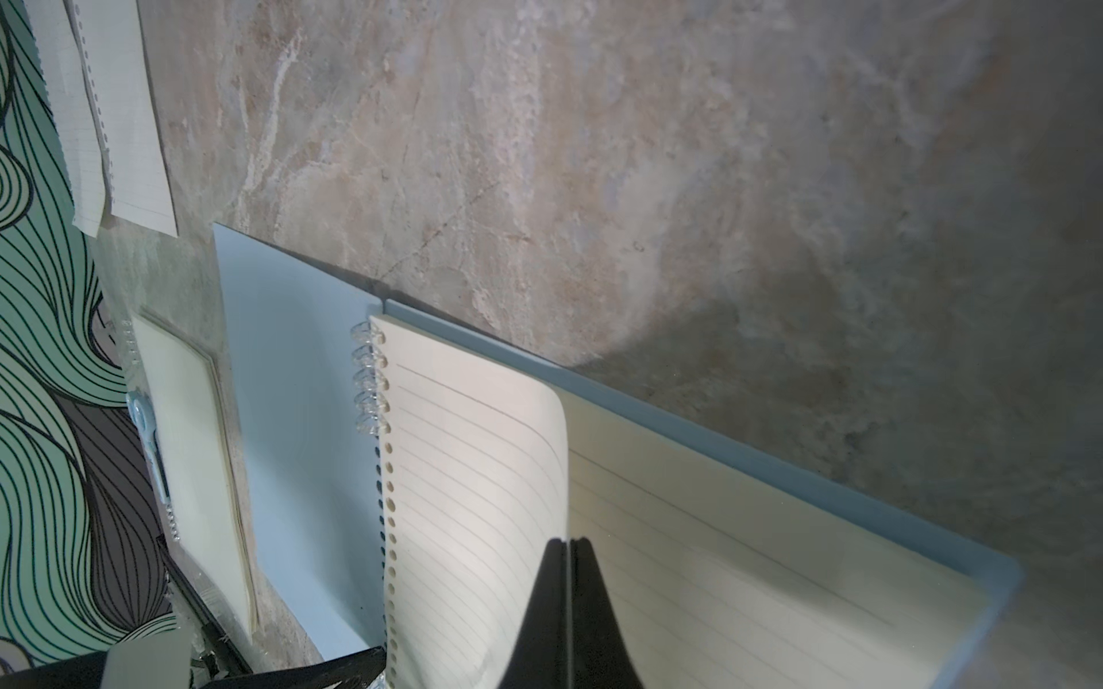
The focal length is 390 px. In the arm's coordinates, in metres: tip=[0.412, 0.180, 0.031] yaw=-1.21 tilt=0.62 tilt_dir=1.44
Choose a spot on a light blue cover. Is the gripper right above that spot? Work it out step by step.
Light blue cover: at (293, 309)
Where the gripper would land: (603, 510)
Error right in the image: about -0.177 m
Error up in the image: about 0.044 m
Image right, in the arm's axes = (cos(yaw), sin(yaw)) = (cos(-1.21), sin(-1.21)) = (0.353, -0.936)
Image up, in the arm's axes = (-sin(yaw), cos(yaw)) = (0.936, 0.353)
Move = error right * image right + error up * image up = -0.177 * (0.353, -0.936) + 0.044 * (0.936, 0.353) = (-0.021, 0.181) m
Goal = tip + move = (0.412, 0.180) + (-0.021, 0.181) = (0.391, 0.361) m
Length of the move = sqrt((-0.021)^2 + 0.181^2) = 0.182 m
Lined up (within 0.02 m)? 0.182 >= 0.02, so no
